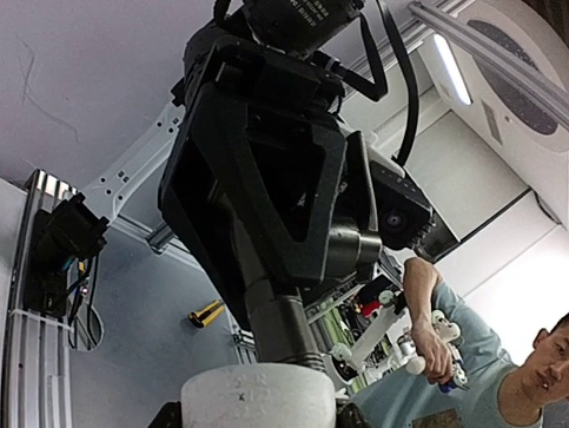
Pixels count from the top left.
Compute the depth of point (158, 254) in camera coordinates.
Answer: 85 cm.
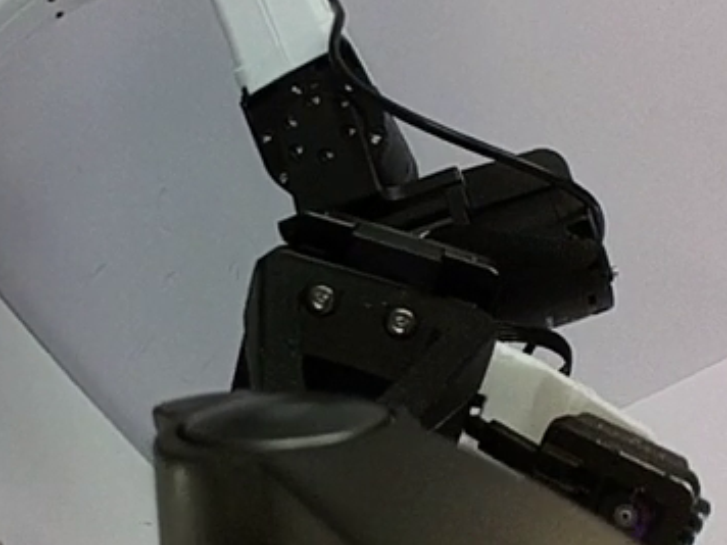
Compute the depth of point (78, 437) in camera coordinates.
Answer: 75 cm.
